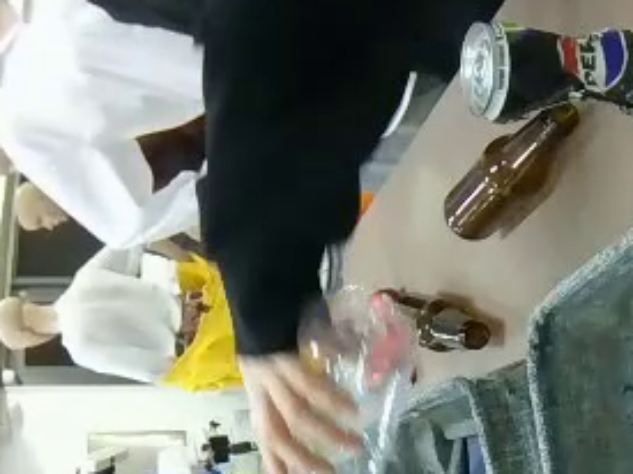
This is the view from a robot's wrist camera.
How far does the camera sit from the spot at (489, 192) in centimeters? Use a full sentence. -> Seen from the camera, the spot at (489, 192) lies at a depth of 66.4 centimetres.
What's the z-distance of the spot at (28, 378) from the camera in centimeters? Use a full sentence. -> The spot at (28, 378) has a depth from the camera of 576.1 centimetres.
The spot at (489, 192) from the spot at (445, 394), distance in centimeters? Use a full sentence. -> The spot at (489, 192) and the spot at (445, 394) are 17.3 centimetres apart.
